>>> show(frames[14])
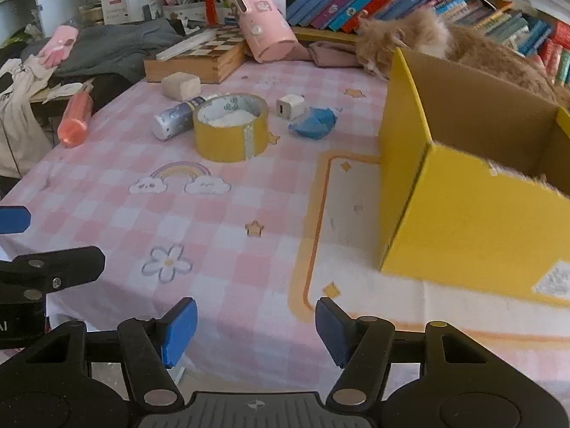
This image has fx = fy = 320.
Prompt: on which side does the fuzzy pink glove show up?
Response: left

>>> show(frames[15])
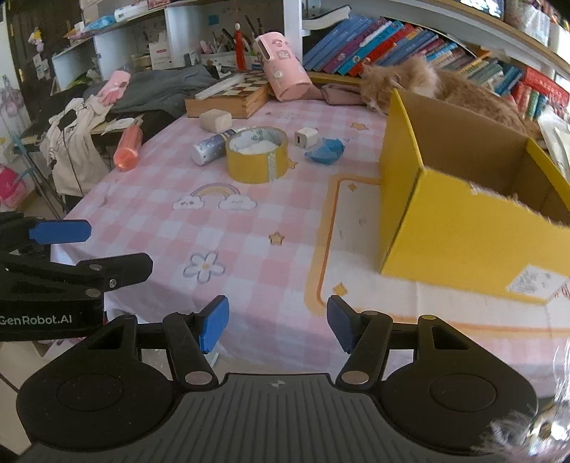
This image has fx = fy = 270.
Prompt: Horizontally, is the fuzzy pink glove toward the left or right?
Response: left

